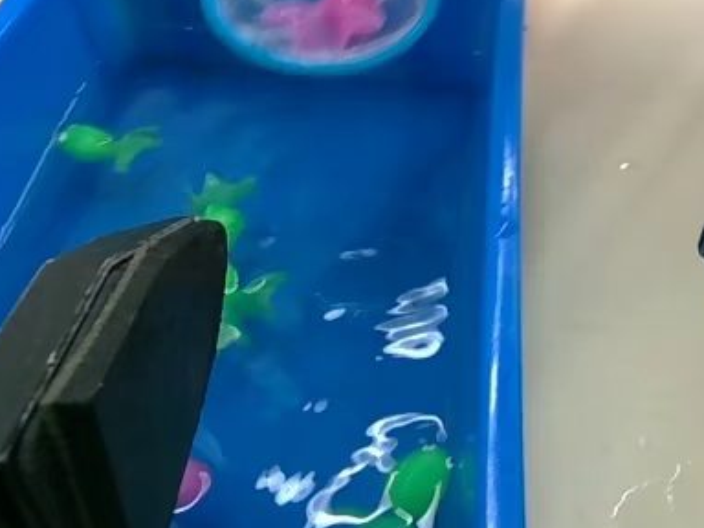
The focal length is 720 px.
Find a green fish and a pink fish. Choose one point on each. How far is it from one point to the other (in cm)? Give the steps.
Green fish: pixel (90, 143), depth ≈ 29.6 cm
Pink fish: pixel (347, 15), depth ≈ 26.1 cm
Offset across the image ≈ 11.6 cm
Depth offset = 29.6 - 26.1 = 3.5 cm
Distance = sqrt(offset across the image^2 + depth offset^2) = sqrt(11.6^2 + 3.5^2) = 12.1 cm
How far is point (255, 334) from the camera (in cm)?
25.5
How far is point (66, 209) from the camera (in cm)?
28.8
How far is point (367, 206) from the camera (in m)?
0.28
